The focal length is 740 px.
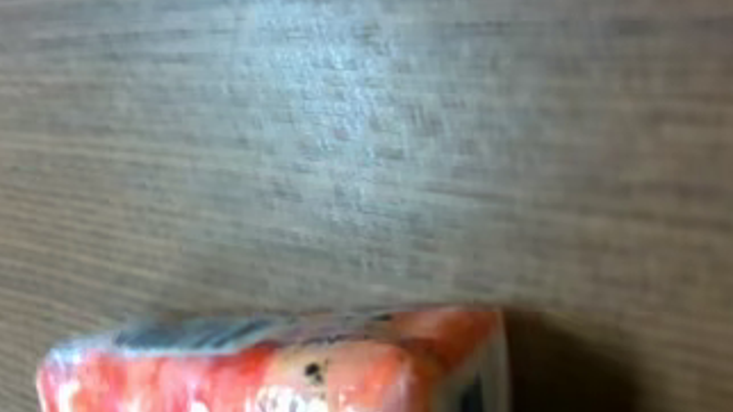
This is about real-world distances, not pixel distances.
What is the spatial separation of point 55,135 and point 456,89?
83 millimetres

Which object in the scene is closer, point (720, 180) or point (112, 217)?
point (720, 180)

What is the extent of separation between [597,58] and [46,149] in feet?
0.342

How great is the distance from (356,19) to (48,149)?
7.3cm

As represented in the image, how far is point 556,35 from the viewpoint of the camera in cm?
8.8

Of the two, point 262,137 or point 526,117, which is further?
point 262,137

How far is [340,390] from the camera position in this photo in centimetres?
7.1

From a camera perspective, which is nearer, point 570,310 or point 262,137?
point 570,310

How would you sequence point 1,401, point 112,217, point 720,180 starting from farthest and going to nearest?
point 1,401, point 112,217, point 720,180

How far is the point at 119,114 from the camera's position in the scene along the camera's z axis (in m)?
0.129

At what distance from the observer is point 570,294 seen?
3.54 inches

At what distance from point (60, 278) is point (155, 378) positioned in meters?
0.067

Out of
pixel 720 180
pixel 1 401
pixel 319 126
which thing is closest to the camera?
pixel 720 180

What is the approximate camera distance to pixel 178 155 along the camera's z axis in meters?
0.122

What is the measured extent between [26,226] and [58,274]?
0.042ft

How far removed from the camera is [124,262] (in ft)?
0.437

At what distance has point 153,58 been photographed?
0.123 m

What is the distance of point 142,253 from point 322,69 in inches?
1.98

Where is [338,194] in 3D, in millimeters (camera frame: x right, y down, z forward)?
(-4, -1, 106)

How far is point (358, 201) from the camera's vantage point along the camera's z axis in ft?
0.343

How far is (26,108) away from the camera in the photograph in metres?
0.143

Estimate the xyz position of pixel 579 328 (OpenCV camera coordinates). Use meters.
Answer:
(0.026, 0.015, 0.090)

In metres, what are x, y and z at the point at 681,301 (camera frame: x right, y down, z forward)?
(0.035, 0.011, 0.083)
